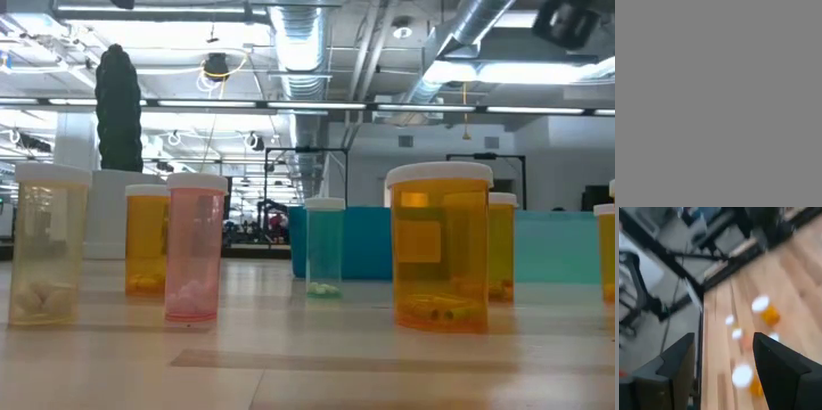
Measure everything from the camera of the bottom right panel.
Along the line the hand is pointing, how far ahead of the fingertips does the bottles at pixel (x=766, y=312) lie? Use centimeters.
about 30.9 centimeters
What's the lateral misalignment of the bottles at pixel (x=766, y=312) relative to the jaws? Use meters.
0.132 meters right
